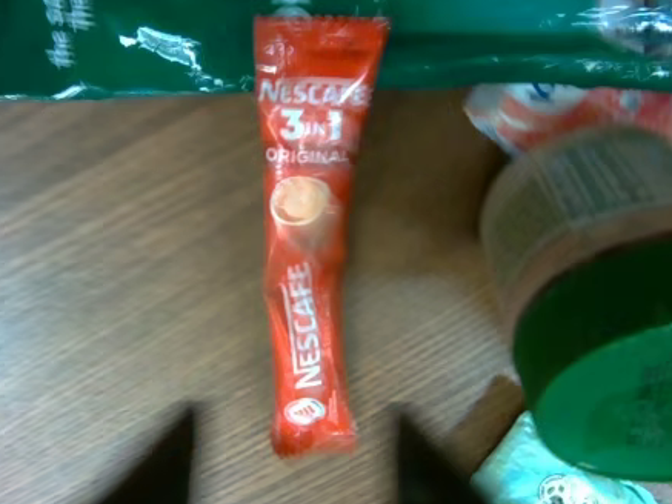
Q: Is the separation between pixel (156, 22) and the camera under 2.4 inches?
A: no
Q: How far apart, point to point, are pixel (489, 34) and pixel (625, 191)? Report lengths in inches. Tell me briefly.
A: It comes to 2.3 inches.
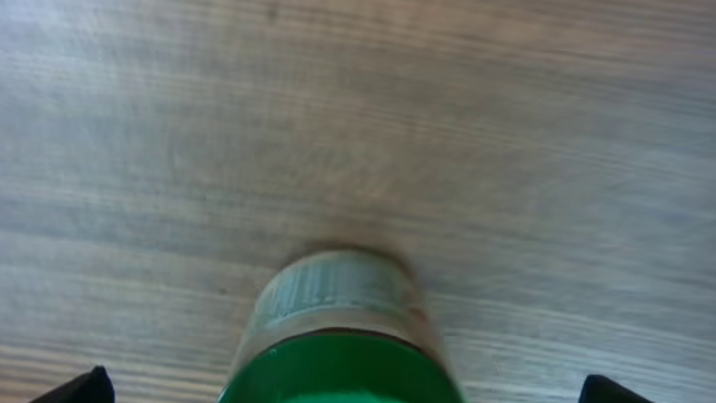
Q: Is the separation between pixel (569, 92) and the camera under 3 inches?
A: no
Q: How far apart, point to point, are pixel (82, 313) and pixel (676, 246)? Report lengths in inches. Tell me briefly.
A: It comes to 8.6 inches.
